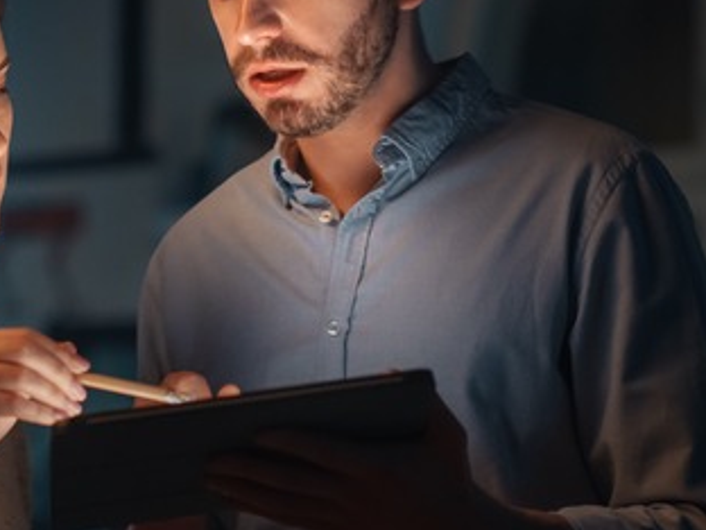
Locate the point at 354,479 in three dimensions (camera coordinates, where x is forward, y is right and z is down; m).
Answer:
(1.49, 0.00, 0.17)

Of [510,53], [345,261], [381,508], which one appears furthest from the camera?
[510,53]

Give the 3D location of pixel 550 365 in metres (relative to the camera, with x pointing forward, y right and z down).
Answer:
(1.73, 0.18, 0.09)

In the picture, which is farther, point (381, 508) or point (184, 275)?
point (184, 275)

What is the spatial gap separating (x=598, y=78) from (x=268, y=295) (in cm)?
350

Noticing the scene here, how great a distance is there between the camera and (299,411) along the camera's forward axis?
4.85ft

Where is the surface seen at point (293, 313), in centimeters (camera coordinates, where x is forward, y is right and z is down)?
(184, -6, 5)

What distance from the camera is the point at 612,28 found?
5.25m

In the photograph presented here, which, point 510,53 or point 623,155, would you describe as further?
point 510,53

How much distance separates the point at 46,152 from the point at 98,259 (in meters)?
0.40

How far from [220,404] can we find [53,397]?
0.18 m

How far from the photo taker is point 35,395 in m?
1.57

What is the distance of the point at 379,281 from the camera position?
1803 mm

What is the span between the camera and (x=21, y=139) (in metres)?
5.80

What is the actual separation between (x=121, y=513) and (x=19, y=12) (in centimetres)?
447

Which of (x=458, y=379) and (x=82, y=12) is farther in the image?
(x=82, y=12)

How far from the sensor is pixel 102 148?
5.66m

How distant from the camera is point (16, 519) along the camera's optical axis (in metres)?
1.91

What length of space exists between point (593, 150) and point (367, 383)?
1.38 ft

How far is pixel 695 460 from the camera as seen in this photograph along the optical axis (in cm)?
166

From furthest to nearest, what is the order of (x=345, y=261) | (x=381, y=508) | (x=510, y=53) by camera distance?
(x=510, y=53), (x=345, y=261), (x=381, y=508)

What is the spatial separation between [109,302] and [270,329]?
12.5 ft

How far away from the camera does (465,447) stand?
4.97 ft
